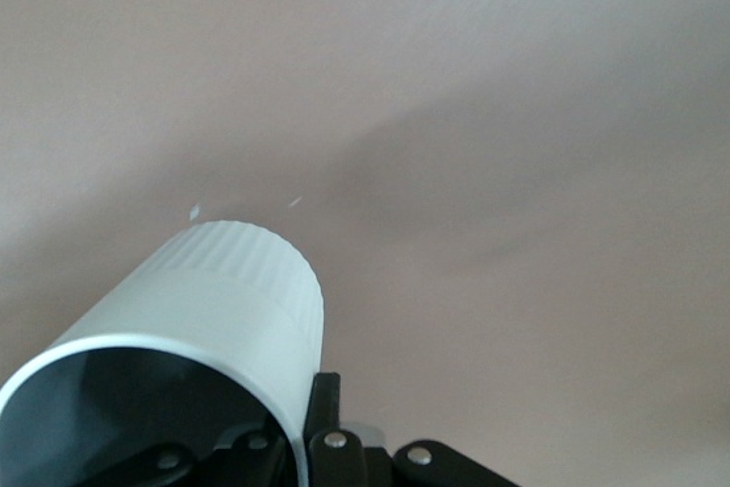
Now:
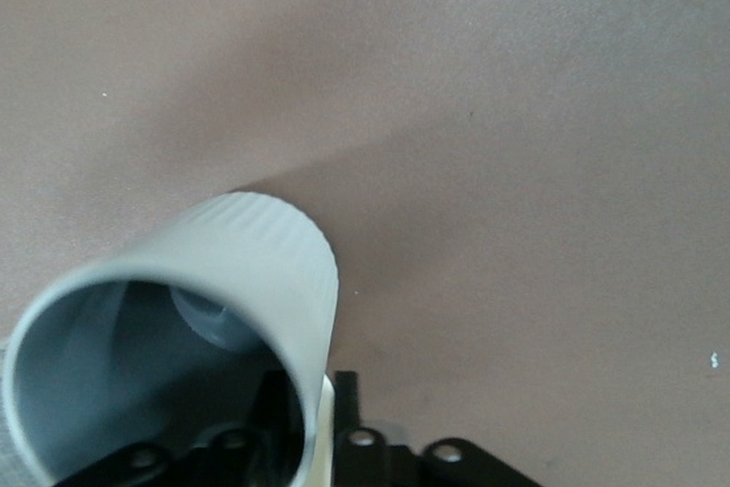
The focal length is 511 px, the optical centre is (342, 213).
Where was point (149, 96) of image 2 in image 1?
[1, 273]
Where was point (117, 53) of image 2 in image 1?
out of view
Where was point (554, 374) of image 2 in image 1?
hidden
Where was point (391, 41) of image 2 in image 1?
[142, 247]
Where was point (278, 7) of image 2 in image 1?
[75, 227]
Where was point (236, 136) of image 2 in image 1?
[57, 294]
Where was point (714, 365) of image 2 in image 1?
hidden
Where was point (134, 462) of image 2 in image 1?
on the gripper
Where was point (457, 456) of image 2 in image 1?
on the gripper
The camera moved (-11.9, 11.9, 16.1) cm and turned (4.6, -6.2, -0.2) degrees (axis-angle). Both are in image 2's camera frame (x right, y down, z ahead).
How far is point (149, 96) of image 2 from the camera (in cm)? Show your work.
Match in image 1: (1, 273)
Lens distortion: small
Corrected for the turn = (1, 273) rotated by (-4.6, 6.2, 0.2) degrees = (72, 309)
Shift in y = 309 - 96 = 213 px
Pixels from centre = 309 - 213 = 96 px
Depth = (focal length * move down - pixels from centre * move ahead) / shift = (511 * 11.9 - 96 * 16.1) / 213 = (6080.9 - 1545.6) / 213 = 4535.3 / 213 = 21.3 cm
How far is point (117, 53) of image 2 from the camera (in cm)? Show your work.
Match in image 1: out of view, so can't triangulate
Estimated depth: about 20.9 cm
